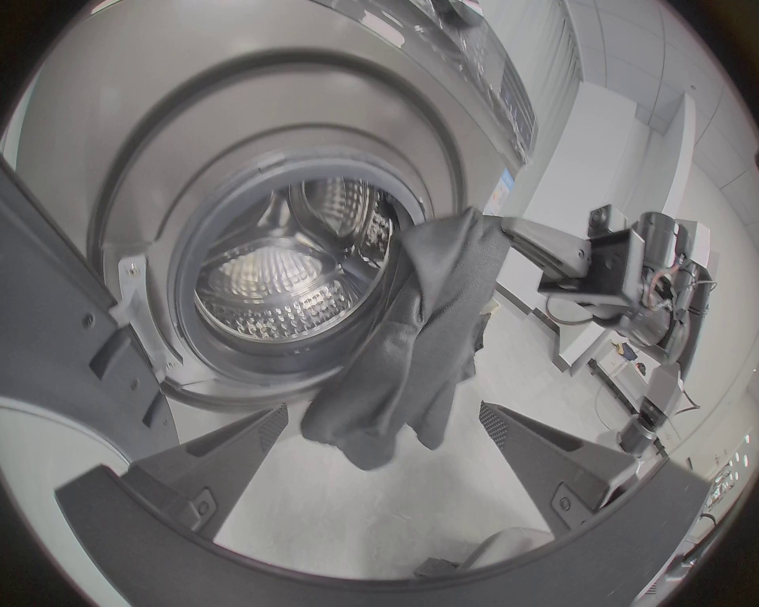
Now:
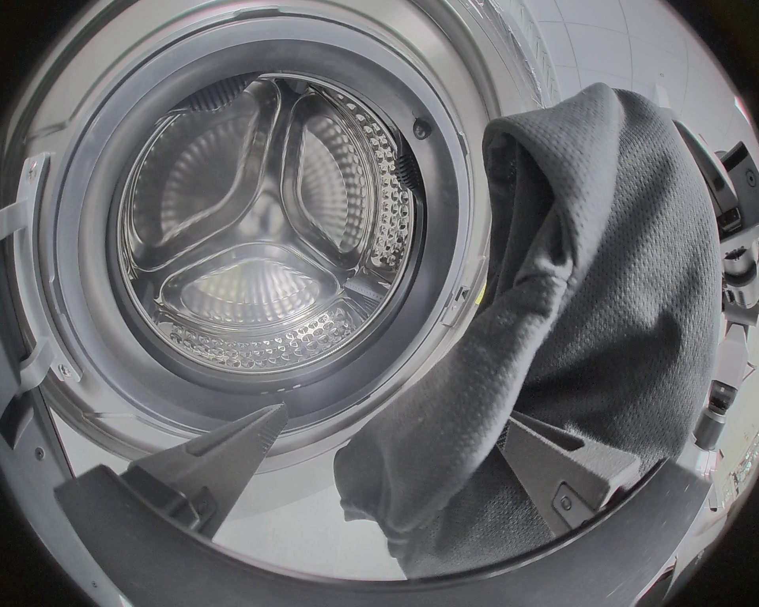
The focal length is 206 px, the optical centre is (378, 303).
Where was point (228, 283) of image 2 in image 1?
[245, 266]
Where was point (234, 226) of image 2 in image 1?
[252, 225]
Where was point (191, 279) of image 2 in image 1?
[216, 266]
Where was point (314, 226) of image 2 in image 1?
[316, 218]
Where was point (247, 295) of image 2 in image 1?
[261, 274]
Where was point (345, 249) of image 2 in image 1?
[342, 232]
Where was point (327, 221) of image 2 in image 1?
[326, 212]
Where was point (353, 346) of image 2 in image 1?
[345, 321]
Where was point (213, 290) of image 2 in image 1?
[235, 273]
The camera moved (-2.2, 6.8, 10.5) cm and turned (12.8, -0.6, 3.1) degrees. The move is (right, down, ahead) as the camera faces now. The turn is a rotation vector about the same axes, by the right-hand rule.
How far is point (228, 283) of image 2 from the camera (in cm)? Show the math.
Same point in image 1: (245, 266)
Lens distortion: too large to triangulate
Depth by eye ≈ 34.5 cm
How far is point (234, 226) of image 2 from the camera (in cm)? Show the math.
Same point in image 1: (252, 225)
Lens distortion: too large to triangulate
Depth by eye ≈ 29.9 cm
